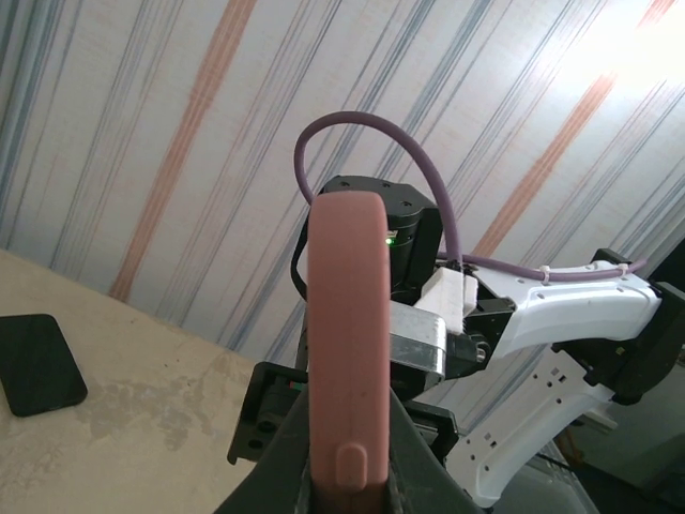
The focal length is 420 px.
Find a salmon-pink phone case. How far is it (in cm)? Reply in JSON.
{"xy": [345, 365], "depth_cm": 5.8}
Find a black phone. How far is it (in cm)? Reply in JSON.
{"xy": [42, 365], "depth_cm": 49.1}
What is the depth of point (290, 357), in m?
0.795
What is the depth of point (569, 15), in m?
0.604
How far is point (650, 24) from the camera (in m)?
0.612
